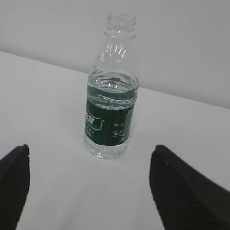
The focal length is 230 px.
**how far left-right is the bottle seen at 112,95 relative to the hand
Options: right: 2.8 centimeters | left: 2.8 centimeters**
right: 2.8 centimeters

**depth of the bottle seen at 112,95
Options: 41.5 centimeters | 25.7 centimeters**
25.7 centimeters

